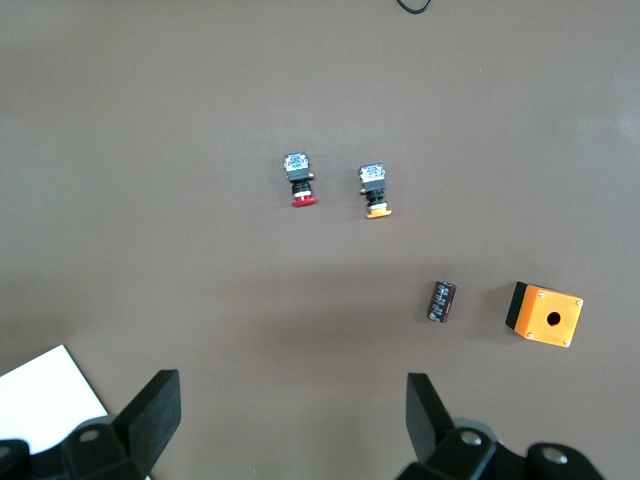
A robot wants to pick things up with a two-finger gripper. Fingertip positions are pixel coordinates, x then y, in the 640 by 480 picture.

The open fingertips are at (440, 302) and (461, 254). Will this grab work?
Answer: No

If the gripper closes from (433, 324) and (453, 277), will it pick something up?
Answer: Yes

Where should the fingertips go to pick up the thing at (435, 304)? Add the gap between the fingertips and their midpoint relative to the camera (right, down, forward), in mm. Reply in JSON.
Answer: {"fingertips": [[425, 294], [454, 302]], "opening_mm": 50, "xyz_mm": [191, 92, 628]}

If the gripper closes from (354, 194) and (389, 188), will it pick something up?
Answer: Yes

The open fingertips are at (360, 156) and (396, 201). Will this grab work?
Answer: No

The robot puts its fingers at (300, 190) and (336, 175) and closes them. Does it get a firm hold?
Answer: No

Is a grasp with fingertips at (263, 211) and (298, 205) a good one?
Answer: No

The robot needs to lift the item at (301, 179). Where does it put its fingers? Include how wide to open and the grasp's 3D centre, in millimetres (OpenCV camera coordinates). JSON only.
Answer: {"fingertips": [[283, 183], [319, 175]], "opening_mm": 58, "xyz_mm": [-33, -96, 604]}

